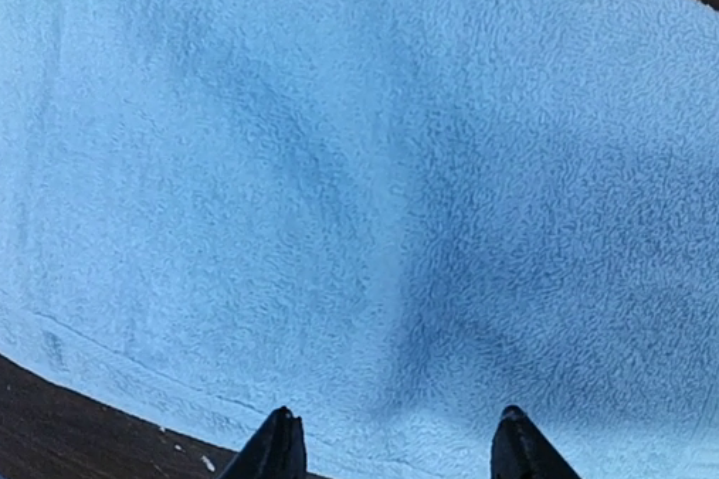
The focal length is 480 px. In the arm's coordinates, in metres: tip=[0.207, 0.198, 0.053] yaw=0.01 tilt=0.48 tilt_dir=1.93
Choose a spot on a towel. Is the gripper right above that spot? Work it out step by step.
Towel: pixel (392, 190)
Spot straight below the gripper: (421, 365)
Gap right in the picture ≈ -0.006 m
Gap up in the picture ≈ 0.051 m
Picture right, in the arm's axes = (cos(yaw), sin(yaw)) = (cos(0.01), sin(0.01)) = (1.000, 0.010)
Picture up, in the arm's axes = (-sin(yaw), cos(yaw)) = (-0.010, 1.000)
Move = gap right × picture right + gap up × picture up = -0.006 × (1.000, 0.010) + 0.051 × (-0.010, 1.000) = (-0.007, 0.051) m
Goal = tip + move = (0.207, 0.198) + (-0.007, 0.051) = (0.200, 0.249) m
Distance to move = √((-0.007)² + 0.051²) = 0.051 m
Lined up (within 0.02 m)? 0.051 ≥ 0.02, so no
